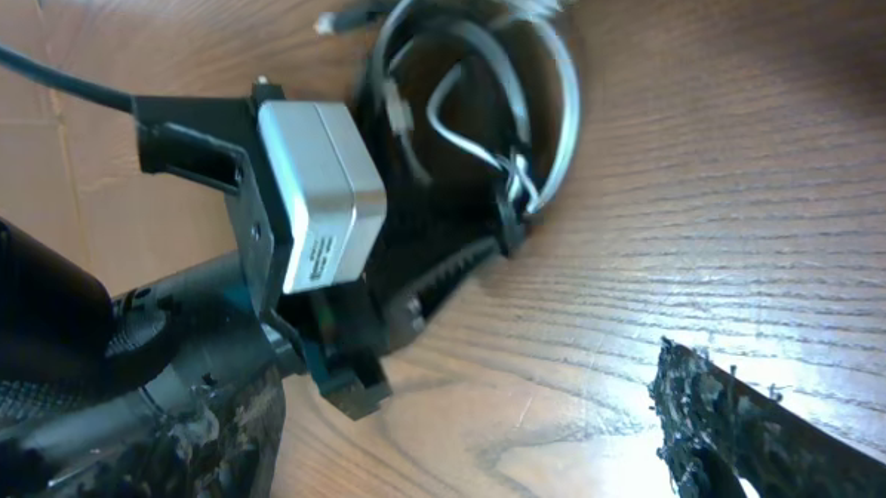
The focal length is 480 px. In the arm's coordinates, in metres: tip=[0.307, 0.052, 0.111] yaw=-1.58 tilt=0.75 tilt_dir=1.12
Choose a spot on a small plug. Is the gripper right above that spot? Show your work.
Small plug: pixel (331, 24)
Where the gripper would land: (661, 288)
Offset right in the picture ≈ -0.204 m
Offset up in the picture ≈ 0.134 m
Picture right, in the arm's axes = (cos(yaw), sin(yaw)) = (cos(-1.58), sin(-1.58)) = (-0.009, -1.000)
Picture up, in the arm's axes = (-sin(yaw), cos(yaw)) = (1.000, -0.009)
Move = offset right · picture right + offset up · picture up = -0.204 · (-0.009, -1.000) + 0.134 · (1.000, -0.009) = (0.136, 0.203) m
Target = tip + move = (0.307, 0.052) + (0.136, 0.203) = (0.443, 0.255) m
Length of the move = √(0.136² + 0.203²) = 0.244 m
Lined up (within 0.02 m)? 0.244 ≥ 0.02, so no
